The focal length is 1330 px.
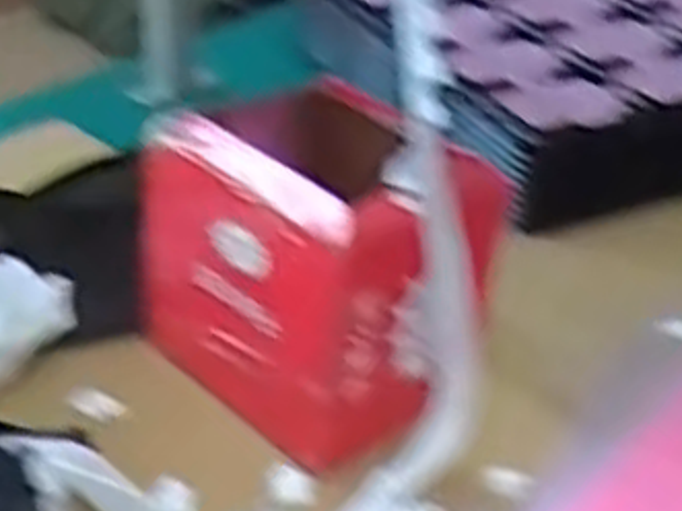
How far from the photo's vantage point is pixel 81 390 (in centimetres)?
74.1

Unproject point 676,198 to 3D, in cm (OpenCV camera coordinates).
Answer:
(22.9, -3.9, 91.0)

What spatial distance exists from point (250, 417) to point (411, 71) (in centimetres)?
27.6

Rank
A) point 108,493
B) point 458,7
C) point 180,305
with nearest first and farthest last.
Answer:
point 108,493 → point 180,305 → point 458,7

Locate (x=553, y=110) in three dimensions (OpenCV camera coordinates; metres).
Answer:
(0.143, -0.098, 0.898)

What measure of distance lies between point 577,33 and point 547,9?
0.142 feet

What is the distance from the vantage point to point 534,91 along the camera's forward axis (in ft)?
3.005

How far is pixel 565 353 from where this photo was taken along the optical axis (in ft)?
3.081

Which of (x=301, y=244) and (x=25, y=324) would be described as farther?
(x=25, y=324)

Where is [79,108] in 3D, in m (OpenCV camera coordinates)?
(-0.208, -0.117, 1.061)

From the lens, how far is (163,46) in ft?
3.351

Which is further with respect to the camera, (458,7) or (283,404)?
(458,7)

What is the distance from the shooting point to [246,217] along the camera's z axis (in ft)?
2.164

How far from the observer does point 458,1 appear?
3.457 feet

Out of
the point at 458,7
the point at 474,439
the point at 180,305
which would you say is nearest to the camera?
the point at 180,305

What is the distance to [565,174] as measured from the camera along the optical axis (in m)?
0.907

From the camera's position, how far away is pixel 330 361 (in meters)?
0.662

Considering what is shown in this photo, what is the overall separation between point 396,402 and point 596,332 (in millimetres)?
298

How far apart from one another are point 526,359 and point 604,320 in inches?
2.41

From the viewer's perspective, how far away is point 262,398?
70.2 cm

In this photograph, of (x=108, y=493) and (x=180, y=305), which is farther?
(x=180, y=305)

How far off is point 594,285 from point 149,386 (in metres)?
0.339

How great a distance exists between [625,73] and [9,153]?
43.5 centimetres
